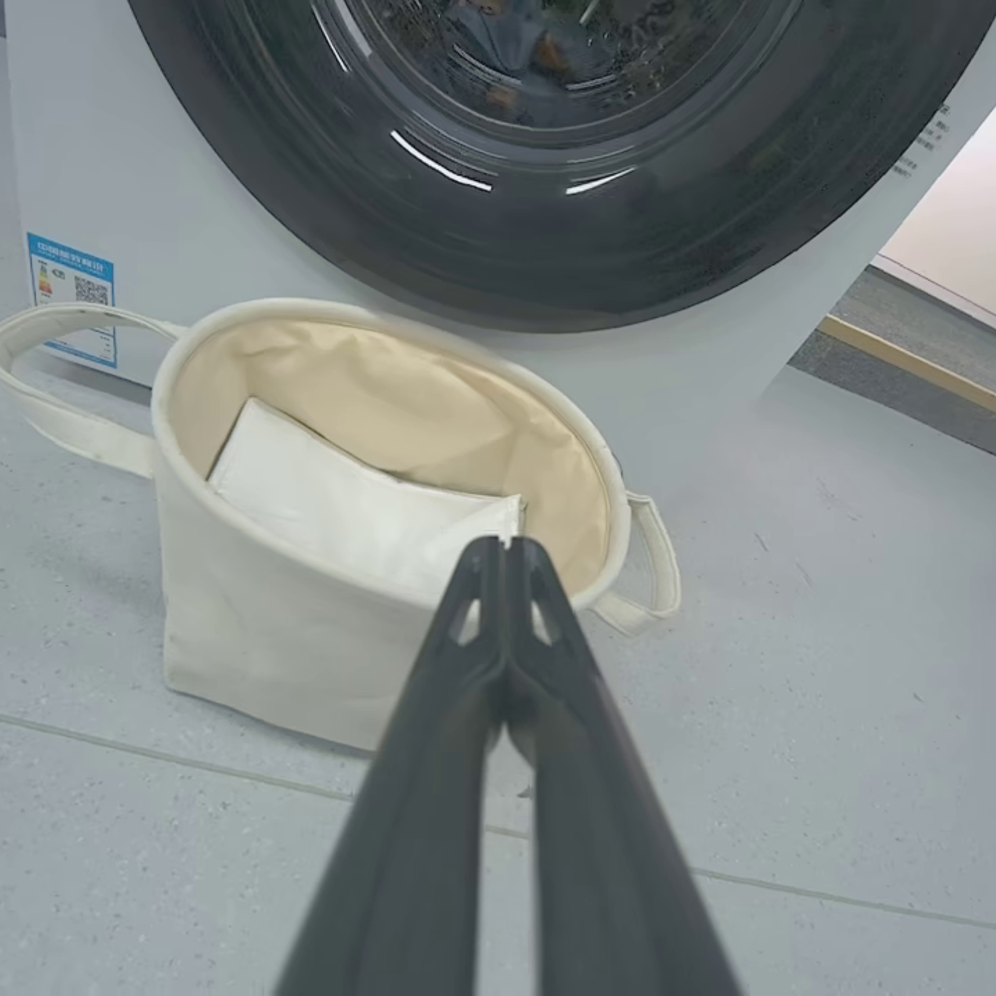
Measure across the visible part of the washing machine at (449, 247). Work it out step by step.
Actual size ≈ 65.6 cm
Edges: (21, 247), (880, 247)
Apparent size = 880 − 21 = 859 px
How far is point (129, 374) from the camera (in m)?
0.62
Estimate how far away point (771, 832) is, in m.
0.59
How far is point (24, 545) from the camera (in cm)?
51.7
